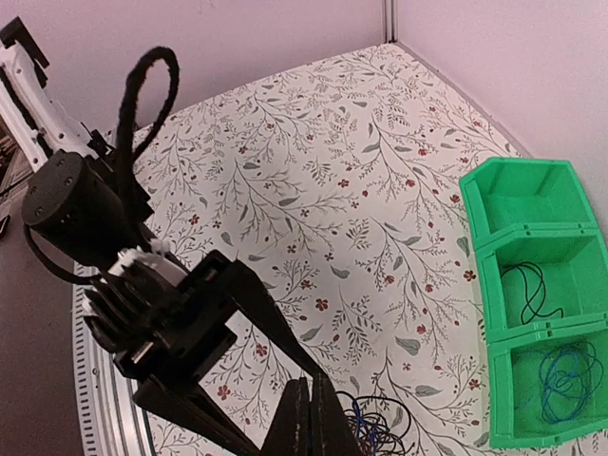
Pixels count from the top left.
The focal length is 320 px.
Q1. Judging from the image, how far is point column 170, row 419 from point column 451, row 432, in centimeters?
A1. Around 30.7 cm.

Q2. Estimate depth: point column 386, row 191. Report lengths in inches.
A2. Point column 386, row 191 sits about 19.0 in away.

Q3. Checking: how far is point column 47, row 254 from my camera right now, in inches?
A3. Close to 20.9 in.

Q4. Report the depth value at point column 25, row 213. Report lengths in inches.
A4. Depth: 5.8 in.

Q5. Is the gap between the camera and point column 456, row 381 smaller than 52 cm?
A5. Yes

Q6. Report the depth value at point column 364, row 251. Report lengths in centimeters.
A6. That's 43.6 cm.

